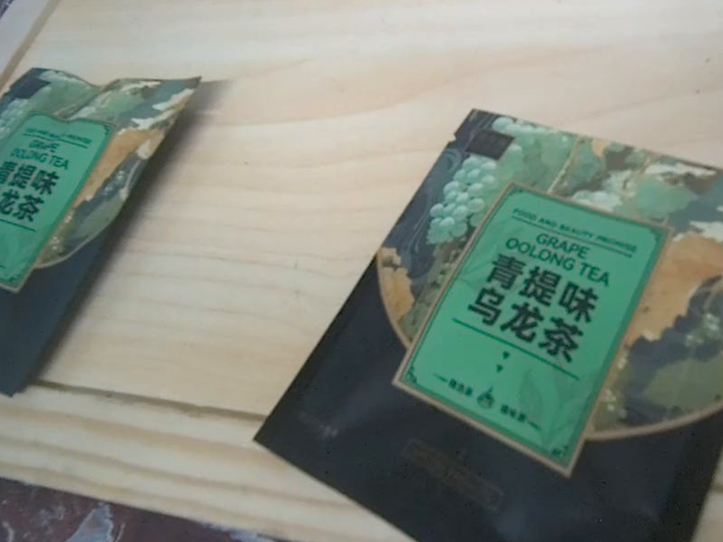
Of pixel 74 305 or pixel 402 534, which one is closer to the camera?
pixel 402 534

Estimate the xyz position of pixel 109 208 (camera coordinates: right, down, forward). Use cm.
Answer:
(-6.4, -1.5, 17.6)

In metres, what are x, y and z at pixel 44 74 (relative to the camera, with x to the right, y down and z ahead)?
(-0.101, -0.060, 0.224)

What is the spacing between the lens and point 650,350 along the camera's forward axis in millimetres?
105

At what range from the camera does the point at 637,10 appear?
0.489 ft

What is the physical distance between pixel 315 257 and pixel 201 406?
0.040m

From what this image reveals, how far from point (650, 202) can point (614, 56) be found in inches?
1.74

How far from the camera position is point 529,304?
117mm

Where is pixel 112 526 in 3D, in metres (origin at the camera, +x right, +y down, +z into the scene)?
(-0.059, 0.058, 0.162)

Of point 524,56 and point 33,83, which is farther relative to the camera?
point 33,83

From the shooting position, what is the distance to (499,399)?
0.111 m

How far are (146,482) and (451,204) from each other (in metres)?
0.085

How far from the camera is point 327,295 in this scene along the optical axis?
0.145 meters

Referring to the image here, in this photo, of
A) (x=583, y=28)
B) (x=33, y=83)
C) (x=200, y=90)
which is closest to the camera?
(x=583, y=28)

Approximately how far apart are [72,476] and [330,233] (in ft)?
0.242

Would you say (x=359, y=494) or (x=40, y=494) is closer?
(x=359, y=494)

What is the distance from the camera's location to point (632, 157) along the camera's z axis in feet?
0.425

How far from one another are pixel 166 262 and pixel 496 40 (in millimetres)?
102

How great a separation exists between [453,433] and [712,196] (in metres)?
0.070

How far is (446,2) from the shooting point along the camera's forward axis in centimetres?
17.6

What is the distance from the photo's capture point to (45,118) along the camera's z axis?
0.206 meters

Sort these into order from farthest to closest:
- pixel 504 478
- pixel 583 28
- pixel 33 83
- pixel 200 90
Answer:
pixel 33 83 → pixel 200 90 → pixel 583 28 → pixel 504 478

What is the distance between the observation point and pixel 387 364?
12.4 cm
